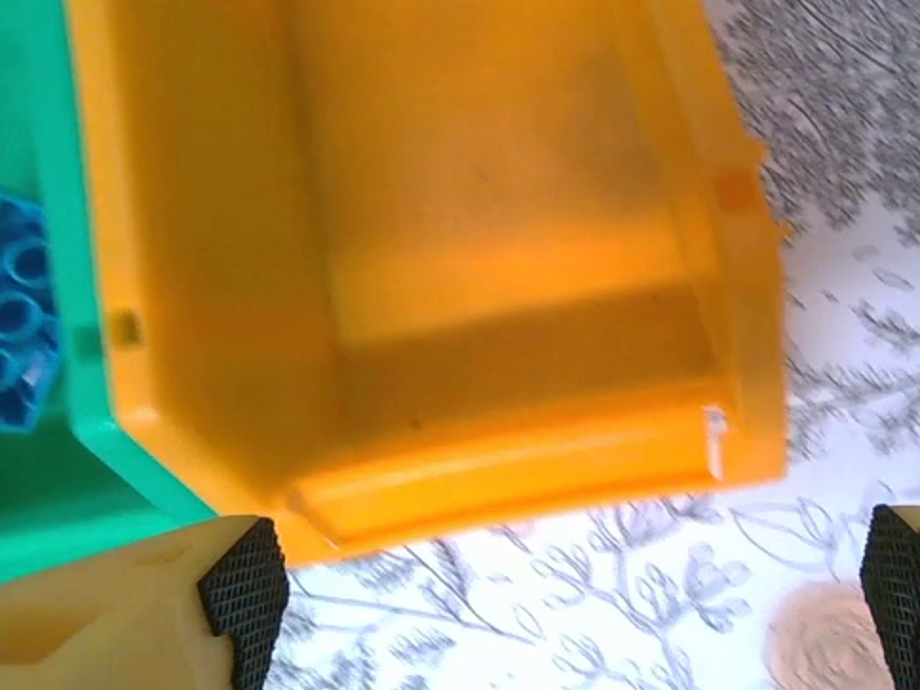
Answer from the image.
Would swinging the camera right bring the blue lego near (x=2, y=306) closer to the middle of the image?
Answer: No.
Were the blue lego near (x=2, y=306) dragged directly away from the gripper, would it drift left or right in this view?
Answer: Left.
